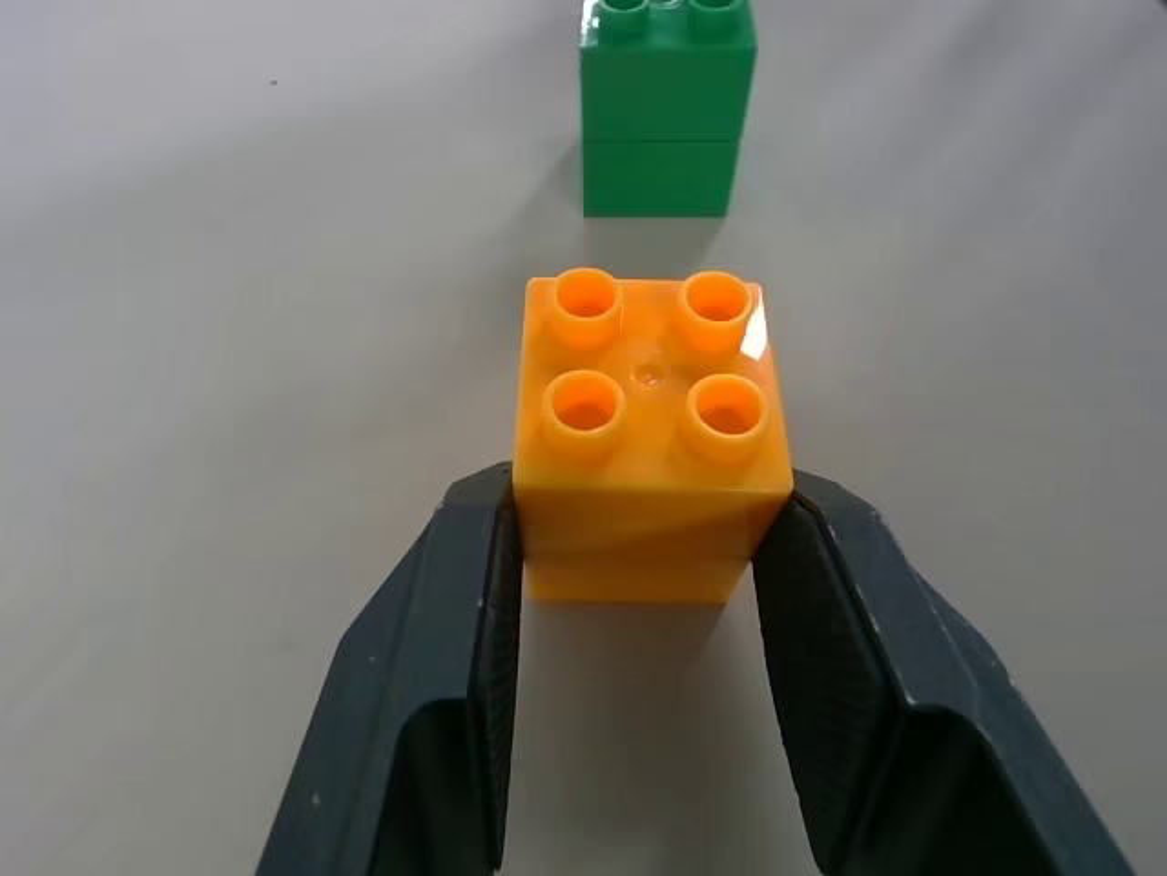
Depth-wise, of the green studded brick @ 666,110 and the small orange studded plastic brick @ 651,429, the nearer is the small orange studded plastic brick.
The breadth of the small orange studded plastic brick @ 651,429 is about 1.2 in.
